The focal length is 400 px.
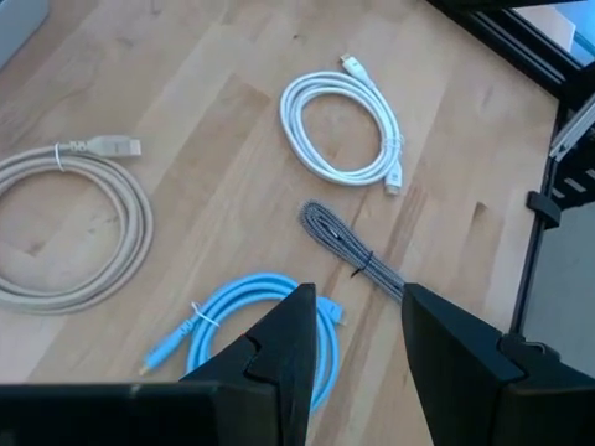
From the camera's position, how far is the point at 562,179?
725 millimetres

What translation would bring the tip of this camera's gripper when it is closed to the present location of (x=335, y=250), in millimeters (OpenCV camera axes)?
(23, 8, 303)

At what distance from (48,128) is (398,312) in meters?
0.377

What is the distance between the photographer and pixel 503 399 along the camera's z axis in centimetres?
5.5

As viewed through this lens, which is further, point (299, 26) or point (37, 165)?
point (299, 26)

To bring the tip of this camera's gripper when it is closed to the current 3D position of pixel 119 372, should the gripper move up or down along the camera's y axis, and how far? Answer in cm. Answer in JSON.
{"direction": "down", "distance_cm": 10.1}

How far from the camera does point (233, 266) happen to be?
0.382 meters

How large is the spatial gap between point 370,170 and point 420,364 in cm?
37.0

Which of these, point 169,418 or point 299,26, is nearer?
point 169,418

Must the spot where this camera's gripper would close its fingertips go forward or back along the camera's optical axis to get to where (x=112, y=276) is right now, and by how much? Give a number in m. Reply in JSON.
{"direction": "forward", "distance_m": 0.229}

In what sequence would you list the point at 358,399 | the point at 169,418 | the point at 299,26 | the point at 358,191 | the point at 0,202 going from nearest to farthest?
the point at 169,418 < the point at 0,202 < the point at 358,399 < the point at 358,191 < the point at 299,26

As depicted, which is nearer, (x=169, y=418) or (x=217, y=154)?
(x=169, y=418)

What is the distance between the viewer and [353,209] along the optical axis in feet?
1.437

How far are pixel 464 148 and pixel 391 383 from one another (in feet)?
1.019

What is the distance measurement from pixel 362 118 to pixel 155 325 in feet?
1.037

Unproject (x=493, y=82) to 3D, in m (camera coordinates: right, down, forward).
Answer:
(0.285, -0.204, 0.566)

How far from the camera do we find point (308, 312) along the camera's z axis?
0.287ft

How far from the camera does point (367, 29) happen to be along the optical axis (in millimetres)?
515

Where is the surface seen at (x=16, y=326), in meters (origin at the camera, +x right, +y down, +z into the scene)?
(-0.217, 0.080, 0.320)

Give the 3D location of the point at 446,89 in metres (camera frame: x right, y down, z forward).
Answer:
(0.202, -0.180, 0.531)

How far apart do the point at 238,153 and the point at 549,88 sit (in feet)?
1.650

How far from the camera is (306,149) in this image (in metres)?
0.423

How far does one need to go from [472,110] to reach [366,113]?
0.170 metres

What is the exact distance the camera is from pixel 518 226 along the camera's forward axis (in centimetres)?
50.8

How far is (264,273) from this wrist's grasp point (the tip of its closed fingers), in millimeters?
285

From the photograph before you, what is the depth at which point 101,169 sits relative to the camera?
0.358 metres

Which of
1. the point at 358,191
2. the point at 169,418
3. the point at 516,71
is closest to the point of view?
the point at 169,418
